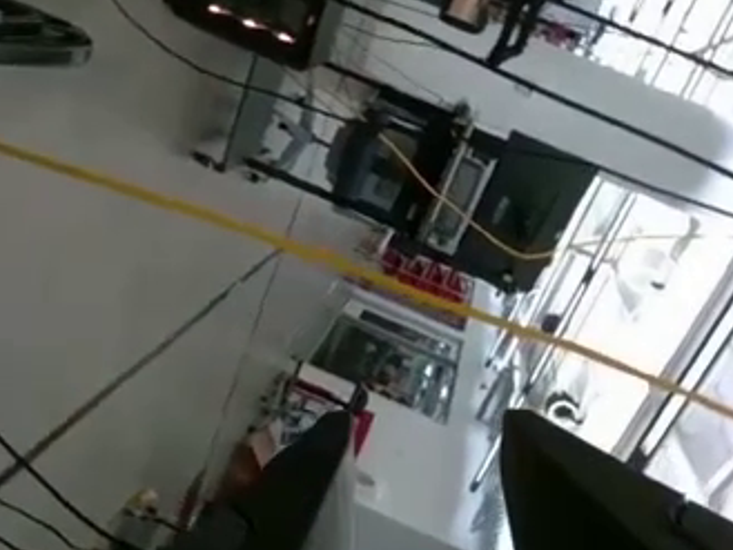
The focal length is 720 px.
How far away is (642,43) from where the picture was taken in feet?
11.053

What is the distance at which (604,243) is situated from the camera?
4.189 meters

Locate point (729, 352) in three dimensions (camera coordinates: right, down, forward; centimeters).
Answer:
(197.9, 42.9, 394.3)

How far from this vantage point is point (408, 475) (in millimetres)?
5826

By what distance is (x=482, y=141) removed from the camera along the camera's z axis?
9.593 ft

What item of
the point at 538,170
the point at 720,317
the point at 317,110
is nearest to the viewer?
the point at 538,170

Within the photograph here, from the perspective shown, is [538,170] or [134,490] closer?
[538,170]

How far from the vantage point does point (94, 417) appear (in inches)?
120.30

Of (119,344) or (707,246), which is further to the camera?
(707,246)

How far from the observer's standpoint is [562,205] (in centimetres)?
271.6

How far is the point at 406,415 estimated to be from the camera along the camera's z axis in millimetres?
5889

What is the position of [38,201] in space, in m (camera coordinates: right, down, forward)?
(-0.917, -0.204, 2.018)

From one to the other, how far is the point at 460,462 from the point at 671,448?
6.429ft

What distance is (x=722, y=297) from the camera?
3.906 m

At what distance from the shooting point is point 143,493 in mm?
4238

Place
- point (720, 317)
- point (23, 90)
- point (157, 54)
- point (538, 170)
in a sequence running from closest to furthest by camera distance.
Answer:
point (23, 90) < point (157, 54) < point (538, 170) < point (720, 317)

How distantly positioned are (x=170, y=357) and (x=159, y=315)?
0.468m

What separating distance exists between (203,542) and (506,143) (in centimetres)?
282.6

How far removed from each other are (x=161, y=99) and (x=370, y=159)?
44.57 inches

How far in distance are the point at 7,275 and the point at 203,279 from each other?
1761mm

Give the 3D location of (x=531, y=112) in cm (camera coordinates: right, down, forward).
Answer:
(80.9, -79.5, 363.2)

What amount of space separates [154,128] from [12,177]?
30.43 inches
